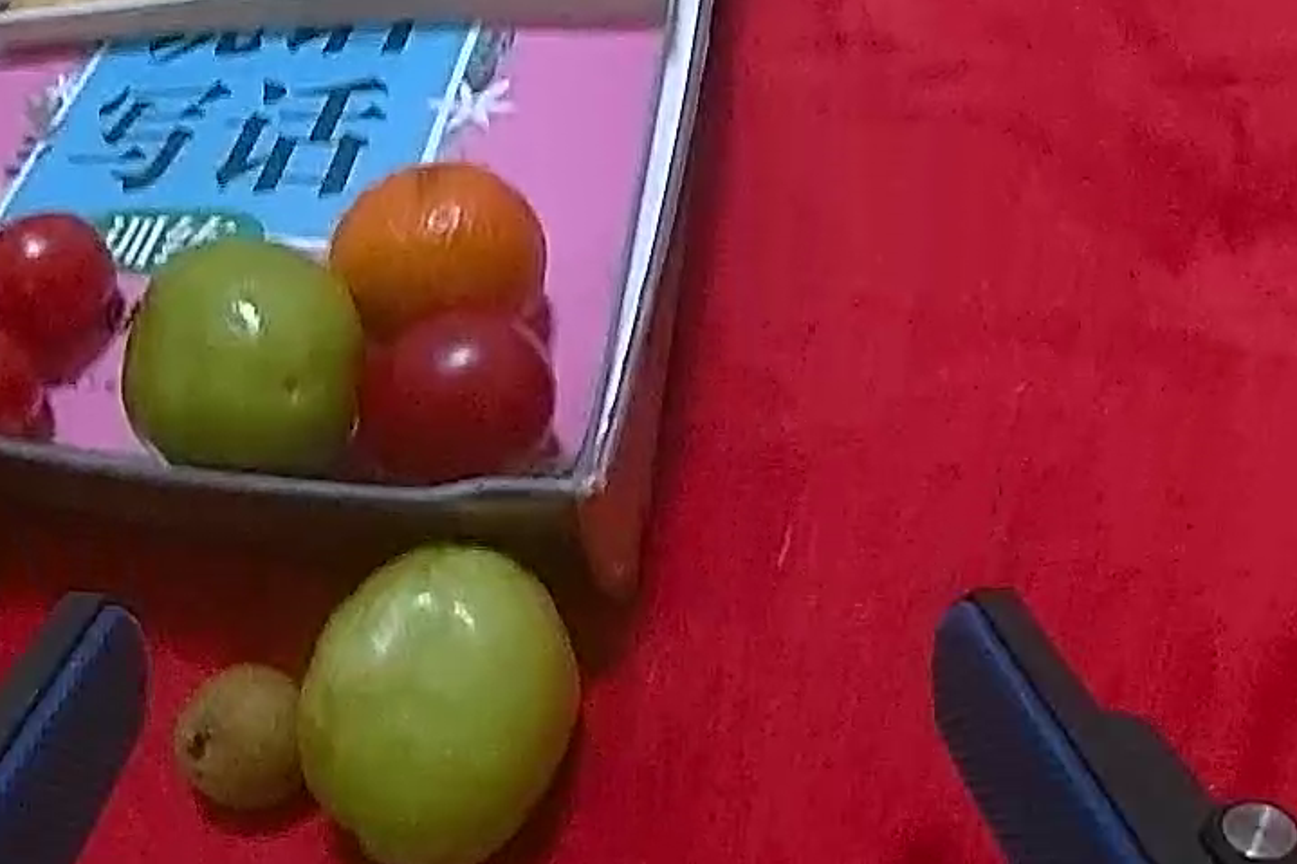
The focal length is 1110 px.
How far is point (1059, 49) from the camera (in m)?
0.231
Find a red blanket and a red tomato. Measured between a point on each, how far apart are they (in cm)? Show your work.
Red blanket: pixel (1236, 229), depth ≈ 19.6 cm
Red tomato: pixel (453, 401), depth ≈ 16.6 cm
Gap in the image plane ≈ 15.9 cm
Depth gap = 19.6 - 16.6 = 3.0 cm
Distance = sqrt(gap in the image plane^2 + depth gap^2) = sqrt(15.9^2 + 3.0^2) = 16.2 cm
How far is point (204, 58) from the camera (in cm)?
28.1
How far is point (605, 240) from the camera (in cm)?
22.1
